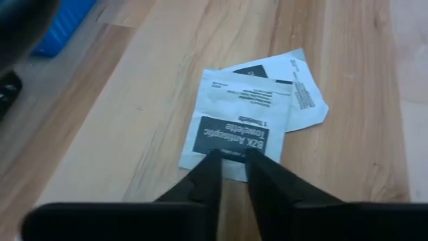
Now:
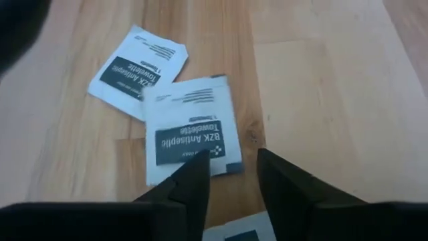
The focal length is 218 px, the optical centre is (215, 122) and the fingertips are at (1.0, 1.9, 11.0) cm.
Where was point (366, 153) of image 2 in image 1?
out of view
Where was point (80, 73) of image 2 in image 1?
[197, 77]
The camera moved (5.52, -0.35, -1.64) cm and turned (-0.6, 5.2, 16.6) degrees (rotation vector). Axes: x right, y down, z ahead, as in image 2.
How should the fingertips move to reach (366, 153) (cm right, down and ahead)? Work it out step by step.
In image 1: out of view, so can't triangulate
Depth ≈ 10.4 cm
Right of the camera = (x - centre x) · depth / focal length = (366 - 215) · 10.4 / 218 = 7.2 cm
Down from the camera = (y - centre y) · depth / focal length = (153 - 122) · 10.4 / 218 = 1.5 cm
From the fingertips = (right, down, depth) - fingertips = (7.2, 1.5, 10.4) - (1.0, 1.9, 11.0) = (6.2, -0.4, -0.6) cm
Between the fingers? no
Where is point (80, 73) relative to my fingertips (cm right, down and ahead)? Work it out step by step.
In image 1: (197, 77)
Lens distortion: small
Without the rotation = (197, 77) rotated by (0.6, -5.2, -16.6) degrees = (164, 84)
Shift in x = 164 - 80 = 84 px
Pixels from centre = 164 - 215 = -51 px
Depth = (focal length · move right - pixels from centre · move ahead) / shift = (218 · 5.52 - (-51) · (-1.64)) / 84 = (1203.36 - 83.64) / 84 = 1119.72 / 84 = 13.3 cm
Right of the camera = (x - centre x) · depth / focal length = (80 - 215) · 13.3 / 218 = -8.2 cm
Down from the camera = (y - centre y) · depth / focal length = (73 - 122) · 13.3 / 218 = -3.0 cm
From the fingertips = (right, down, depth) - fingertips = (-8.2, -3.0, 13.3) - (1.0, 1.9, 11.0) = (-9.2, -4.9, 2.3) cm
Between the fingers? no
